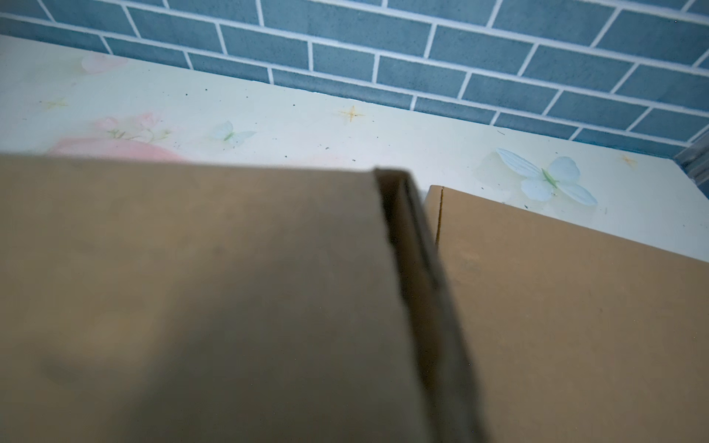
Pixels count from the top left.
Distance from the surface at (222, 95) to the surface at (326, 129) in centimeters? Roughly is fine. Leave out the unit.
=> 15
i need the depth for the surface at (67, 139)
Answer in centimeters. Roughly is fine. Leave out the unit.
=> 25
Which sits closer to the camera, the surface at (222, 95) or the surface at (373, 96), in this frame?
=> surface at (222, 95)
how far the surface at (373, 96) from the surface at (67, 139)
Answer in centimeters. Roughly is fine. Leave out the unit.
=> 36
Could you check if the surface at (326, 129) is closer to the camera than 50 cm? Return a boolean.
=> True
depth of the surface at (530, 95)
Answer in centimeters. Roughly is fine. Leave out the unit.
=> 35
